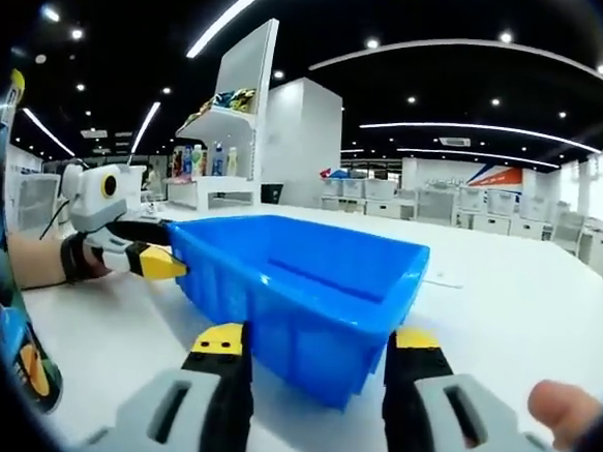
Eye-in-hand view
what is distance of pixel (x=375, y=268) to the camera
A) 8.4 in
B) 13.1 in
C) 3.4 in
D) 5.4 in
A
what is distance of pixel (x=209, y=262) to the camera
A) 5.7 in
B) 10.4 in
A
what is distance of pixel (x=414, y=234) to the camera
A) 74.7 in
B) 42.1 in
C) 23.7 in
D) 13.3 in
C
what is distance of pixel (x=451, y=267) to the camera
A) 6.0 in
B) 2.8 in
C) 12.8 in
C
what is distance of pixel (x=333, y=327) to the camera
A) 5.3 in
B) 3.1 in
B
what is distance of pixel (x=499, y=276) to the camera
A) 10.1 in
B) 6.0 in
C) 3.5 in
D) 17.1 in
A
